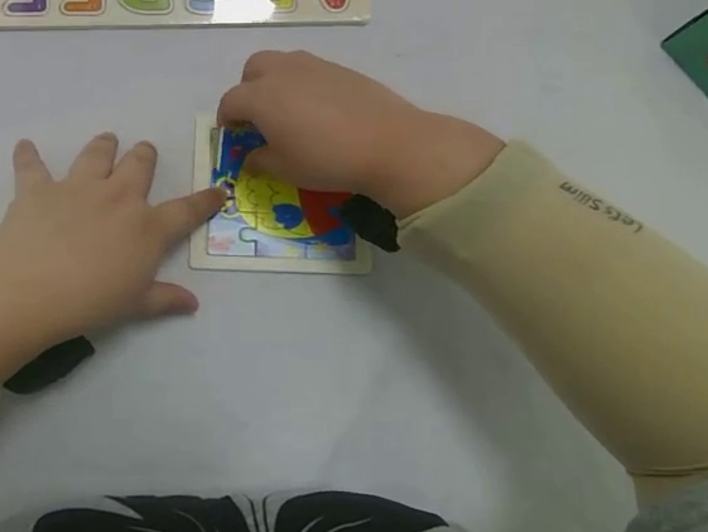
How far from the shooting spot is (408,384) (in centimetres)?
40.3

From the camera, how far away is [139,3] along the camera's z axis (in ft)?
1.31

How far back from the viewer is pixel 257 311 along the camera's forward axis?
388mm

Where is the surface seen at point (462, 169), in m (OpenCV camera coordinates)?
(0.047, -0.048, 0.302)

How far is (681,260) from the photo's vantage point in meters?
0.30

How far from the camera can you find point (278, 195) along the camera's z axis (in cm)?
40.2

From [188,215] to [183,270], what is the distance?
48 millimetres

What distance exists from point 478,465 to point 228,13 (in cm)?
34.5

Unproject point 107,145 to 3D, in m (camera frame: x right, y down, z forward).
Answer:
(-0.139, -0.076, 0.354)

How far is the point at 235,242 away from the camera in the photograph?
0.39 metres

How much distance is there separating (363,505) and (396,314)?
136 mm

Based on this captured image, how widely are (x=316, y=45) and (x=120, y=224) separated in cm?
21.8

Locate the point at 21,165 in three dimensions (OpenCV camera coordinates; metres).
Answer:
(-0.174, -0.059, 0.322)

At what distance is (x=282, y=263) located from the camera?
1.299ft

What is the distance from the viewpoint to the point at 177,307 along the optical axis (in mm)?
350

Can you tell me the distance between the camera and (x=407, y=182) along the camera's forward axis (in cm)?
30.4
